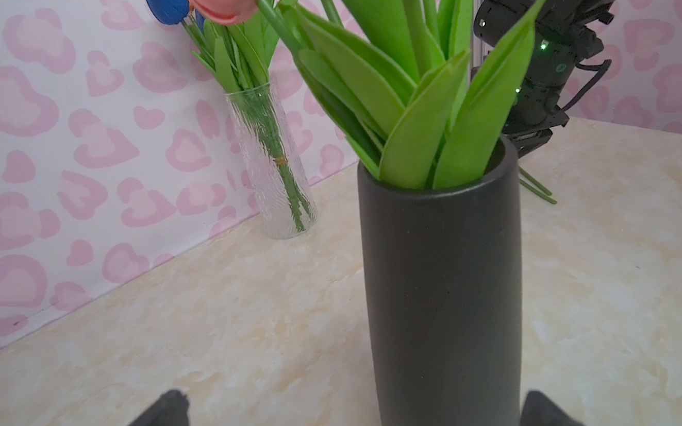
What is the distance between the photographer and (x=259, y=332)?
378 mm

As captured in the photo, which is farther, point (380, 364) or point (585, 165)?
point (585, 165)

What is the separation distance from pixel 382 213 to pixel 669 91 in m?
0.69

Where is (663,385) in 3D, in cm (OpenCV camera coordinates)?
(24.2, 12.0, 25.2)

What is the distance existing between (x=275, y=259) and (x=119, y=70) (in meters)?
0.30

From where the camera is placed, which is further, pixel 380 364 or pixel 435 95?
pixel 380 364

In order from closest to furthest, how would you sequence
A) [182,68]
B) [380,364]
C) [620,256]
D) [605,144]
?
[380,364] → [620,256] → [182,68] → [605,144]

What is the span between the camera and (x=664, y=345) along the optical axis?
274 mm

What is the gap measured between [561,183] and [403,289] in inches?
17.14

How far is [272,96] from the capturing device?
0.44m

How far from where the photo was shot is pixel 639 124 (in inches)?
23.65

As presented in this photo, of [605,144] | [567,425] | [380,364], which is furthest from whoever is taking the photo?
[605,144]

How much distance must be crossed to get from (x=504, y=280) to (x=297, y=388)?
23.4 centimetres

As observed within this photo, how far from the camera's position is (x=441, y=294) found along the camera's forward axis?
14.5 cm

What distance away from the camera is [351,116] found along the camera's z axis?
5.47 inches

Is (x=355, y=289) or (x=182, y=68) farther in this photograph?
(x=182, y=68)

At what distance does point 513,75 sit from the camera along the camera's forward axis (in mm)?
104

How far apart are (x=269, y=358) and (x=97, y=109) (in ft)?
1.22

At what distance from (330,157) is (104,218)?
0.37 m

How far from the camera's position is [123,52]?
451mm

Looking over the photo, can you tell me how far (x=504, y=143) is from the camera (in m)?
0.14

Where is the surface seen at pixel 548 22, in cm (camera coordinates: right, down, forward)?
(20.7, -17.6, 33.8)

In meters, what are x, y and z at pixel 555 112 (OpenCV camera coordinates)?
(0.282, -0.124, 0.446)
